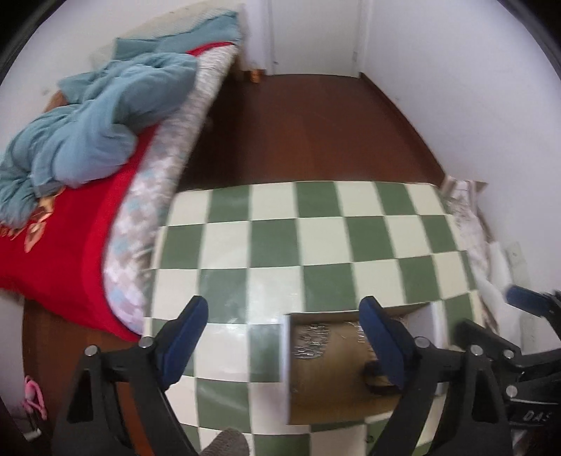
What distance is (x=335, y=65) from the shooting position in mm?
1569

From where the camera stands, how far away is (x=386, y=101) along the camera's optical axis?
4.458ft

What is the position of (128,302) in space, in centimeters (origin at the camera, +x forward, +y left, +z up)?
(28.9, 26.5, -11.0)

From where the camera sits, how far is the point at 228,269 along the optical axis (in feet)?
1.005

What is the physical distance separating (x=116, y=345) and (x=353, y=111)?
1968mm

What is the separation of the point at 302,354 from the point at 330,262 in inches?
5.35

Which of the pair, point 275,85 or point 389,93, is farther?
point 275,85

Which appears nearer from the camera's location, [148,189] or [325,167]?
[148,189]

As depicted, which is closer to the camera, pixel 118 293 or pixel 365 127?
pixel 118 293

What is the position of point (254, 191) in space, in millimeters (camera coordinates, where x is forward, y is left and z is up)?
(373, 49, 83)

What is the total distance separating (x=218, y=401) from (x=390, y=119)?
1791 millimetres

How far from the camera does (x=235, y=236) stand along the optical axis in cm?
33.2

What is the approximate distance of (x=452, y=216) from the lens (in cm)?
34.1

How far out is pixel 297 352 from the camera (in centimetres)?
24.8

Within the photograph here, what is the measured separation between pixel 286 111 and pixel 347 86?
80.8 centimetres

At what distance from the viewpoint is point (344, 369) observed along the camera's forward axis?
23.5 cm

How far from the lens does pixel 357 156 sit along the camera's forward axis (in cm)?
106.5
